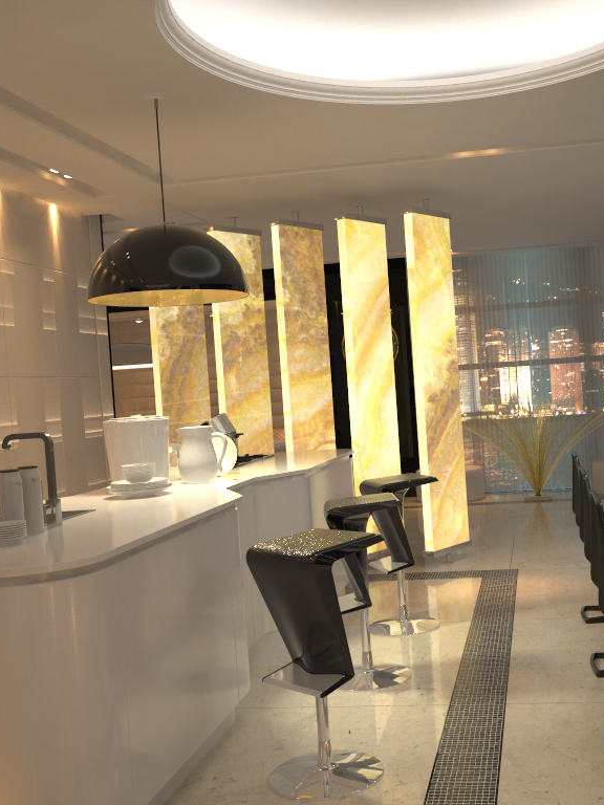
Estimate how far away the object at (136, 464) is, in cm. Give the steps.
Opposite edges: (121, 464), (155, 465)
Actual span: about 14.1 cm
Span in pixels = sqrt((155 - 121)^2 + (465 - 464)^2) = 34 px
Focal length: about 930 px
Depth = focal length * actual span / span in pixels = 930 * 14.1 / 34 = 385.7 cm
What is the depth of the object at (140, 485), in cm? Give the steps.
Opposite edges: (109, 486), (169, 481)
Actual span: about 24.7 cm
Span in pixels = sqrt((169 - 109)^2 + (486 - 481)^2) = 60 px
Depth = focal length * actual span / span in pixels = 930 * 24.7 / 60 = 382.9 cm
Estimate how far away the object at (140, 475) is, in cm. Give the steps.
Opposite edges: (123, 474), (154, 474)
Actual span: about 12.9 cm
Span in pixels = 154 - 123 = 31 px
Depth = focal length * actual span / span in pixels = 930 * 12.9 / 31 = 387.0 cm
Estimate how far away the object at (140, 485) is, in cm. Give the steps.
Opposite edges: (109, 486), (170, 481)
Actual span: about 25.1 cm
Span in pixels = sqrt((170 - 109)^2 + (486 - 481)^2) = 61 px
Depth = focal length * actual span / span in pixels = 930 * 25.1 / 61 = 382.7 cm
